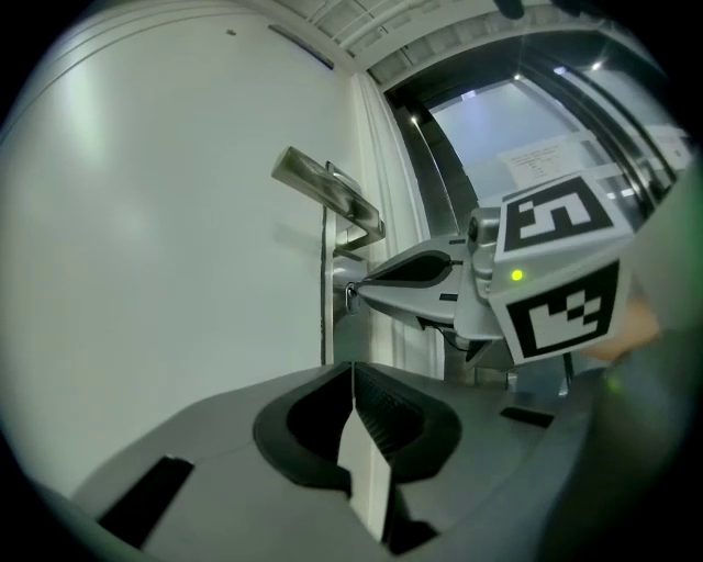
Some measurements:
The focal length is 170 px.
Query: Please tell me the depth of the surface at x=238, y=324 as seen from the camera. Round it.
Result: 11 centimeters
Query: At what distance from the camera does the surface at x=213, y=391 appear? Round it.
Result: 8 centimeters
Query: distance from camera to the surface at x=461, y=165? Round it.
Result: 52 centimeters
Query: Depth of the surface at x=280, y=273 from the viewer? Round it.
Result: 14 centimeters
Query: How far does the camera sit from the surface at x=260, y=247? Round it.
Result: 13 centimeters
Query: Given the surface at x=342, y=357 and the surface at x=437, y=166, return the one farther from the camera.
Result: the surface at x=437, y=166
